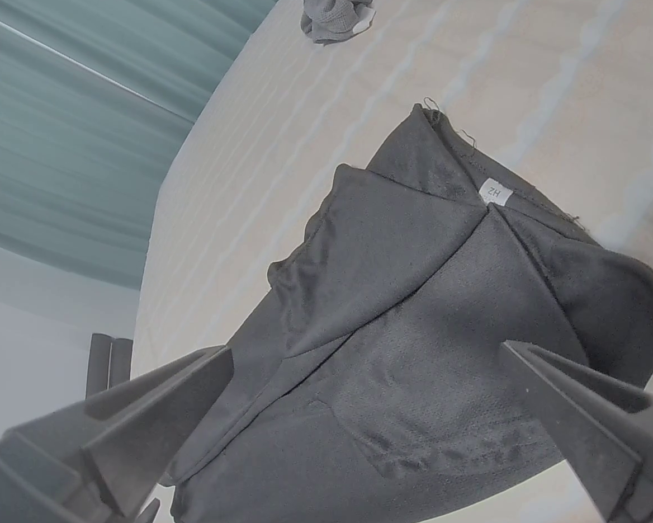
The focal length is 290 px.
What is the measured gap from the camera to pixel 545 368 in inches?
2.64

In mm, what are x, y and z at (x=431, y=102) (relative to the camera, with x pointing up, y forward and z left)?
(126, 199, -83)

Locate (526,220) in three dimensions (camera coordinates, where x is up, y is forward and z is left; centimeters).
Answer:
(1.8, 12.5, -10.1)

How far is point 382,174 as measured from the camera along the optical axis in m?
0.211

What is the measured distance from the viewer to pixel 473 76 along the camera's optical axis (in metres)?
0.172

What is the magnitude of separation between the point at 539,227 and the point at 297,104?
370mm

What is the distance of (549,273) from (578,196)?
0.154ft

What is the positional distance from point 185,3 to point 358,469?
1753 mm

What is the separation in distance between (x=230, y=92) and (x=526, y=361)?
1.029m

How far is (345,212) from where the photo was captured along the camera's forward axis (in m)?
0.233

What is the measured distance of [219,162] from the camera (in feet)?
2.036

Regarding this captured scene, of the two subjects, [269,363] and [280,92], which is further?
[280,92]

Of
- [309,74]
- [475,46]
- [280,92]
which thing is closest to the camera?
[475,46]

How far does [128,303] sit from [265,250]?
2694mm

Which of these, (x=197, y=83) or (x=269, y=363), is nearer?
(x=269, y=363)

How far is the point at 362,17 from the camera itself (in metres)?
0.299

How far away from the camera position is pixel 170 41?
112.3 cm

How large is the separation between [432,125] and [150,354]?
0.832 meters

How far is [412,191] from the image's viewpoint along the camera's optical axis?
18.3cm

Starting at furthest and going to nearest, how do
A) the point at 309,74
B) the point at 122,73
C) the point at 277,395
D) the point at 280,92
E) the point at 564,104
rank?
the point at 122,73, the point at 280,92, the point at 309,74, the point at 277,395, the point at 564,104

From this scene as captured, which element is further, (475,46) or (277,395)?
(277,395)

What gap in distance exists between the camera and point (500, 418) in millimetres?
115

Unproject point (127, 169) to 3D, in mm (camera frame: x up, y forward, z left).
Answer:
(540, 1643, 1322)
